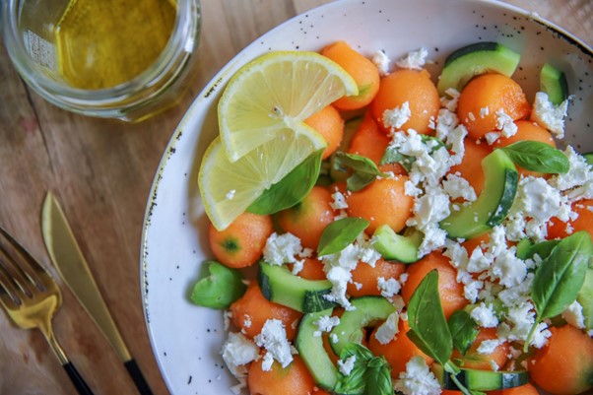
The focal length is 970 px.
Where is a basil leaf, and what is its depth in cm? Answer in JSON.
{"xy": [429, 320], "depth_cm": 38.8}
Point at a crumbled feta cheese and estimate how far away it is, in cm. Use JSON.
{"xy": [274, 344], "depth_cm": 41.6}
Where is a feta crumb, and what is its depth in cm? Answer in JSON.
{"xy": [238, 357], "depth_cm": 42.3}
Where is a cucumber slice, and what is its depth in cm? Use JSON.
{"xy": [481, 378], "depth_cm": 40.1}
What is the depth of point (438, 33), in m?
0.43
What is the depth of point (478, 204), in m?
0.41
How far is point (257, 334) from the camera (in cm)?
42.3
